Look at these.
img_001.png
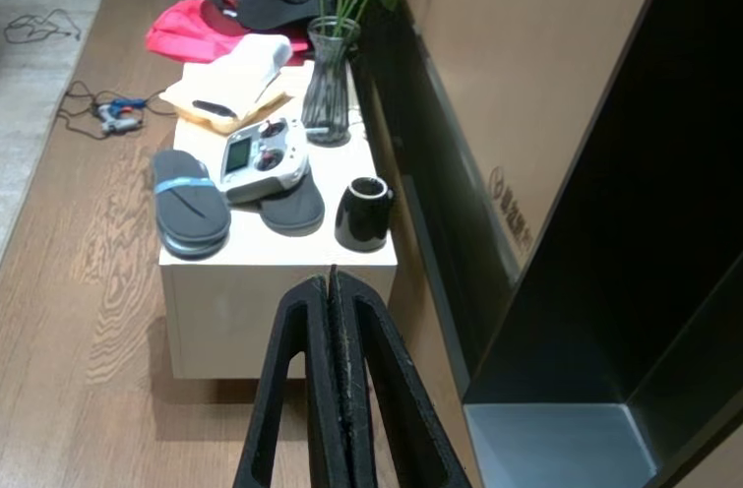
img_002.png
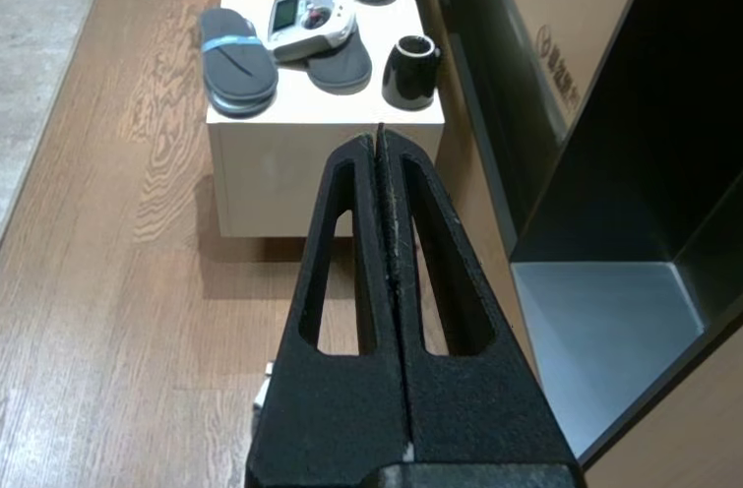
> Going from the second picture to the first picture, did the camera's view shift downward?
no
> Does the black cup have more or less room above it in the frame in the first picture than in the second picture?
more
